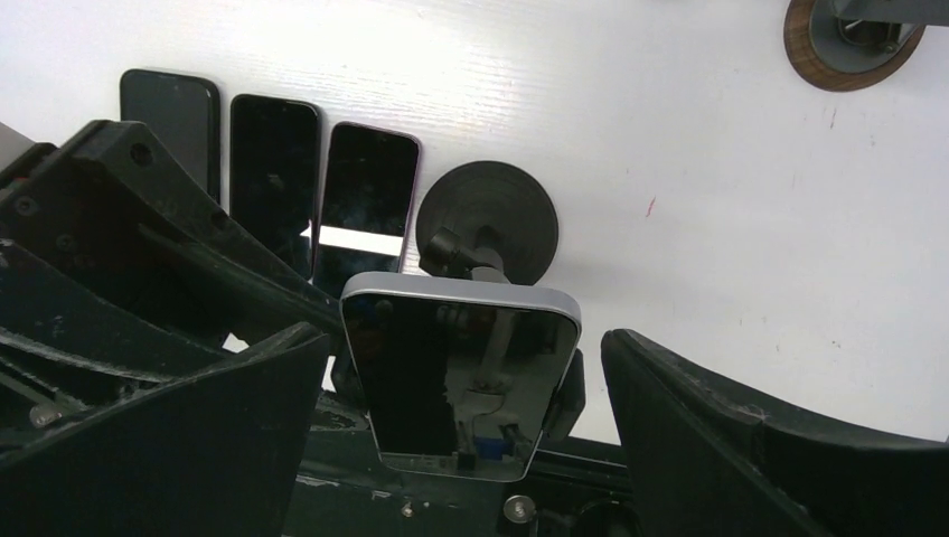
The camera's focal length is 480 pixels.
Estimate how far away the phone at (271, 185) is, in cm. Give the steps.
Actual size ≈ 7.0 cm
Endpoints: (229, 183), (315, 188)
Apparent size = √((315 - 229)² + (188 - 183)²) = 86 px
Distance from the camera = focal length · actual size / apparent size = 480 · 7.0 / 86 = 39.1 cm
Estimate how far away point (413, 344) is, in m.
0.15
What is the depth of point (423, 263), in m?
0.25
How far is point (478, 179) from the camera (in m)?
0.38
